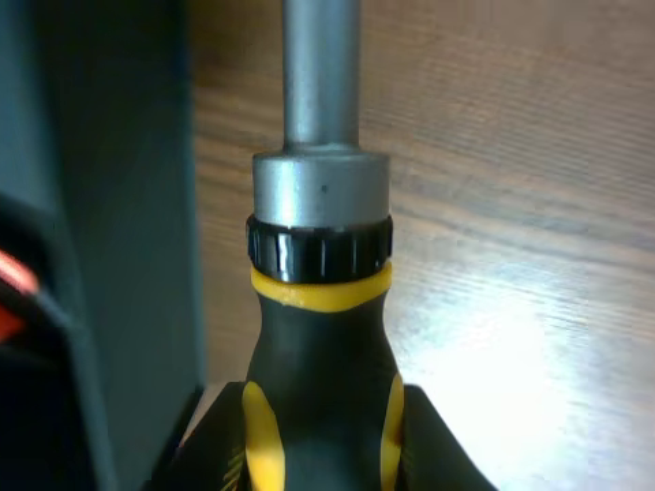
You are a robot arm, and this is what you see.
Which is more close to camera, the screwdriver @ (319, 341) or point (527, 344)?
the screwdriver @ (319, 341)
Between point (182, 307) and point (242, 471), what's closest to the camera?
Point (242, 471) is closer.
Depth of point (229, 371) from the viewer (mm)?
221 mm.
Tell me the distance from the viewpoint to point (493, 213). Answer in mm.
I'd say 180 mm.
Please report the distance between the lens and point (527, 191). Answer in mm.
Roughly 176 mm from the viewpoint.
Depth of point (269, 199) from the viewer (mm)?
Maybe 70 mm.
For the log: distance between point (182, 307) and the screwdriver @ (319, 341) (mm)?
I'd say 140 mm.
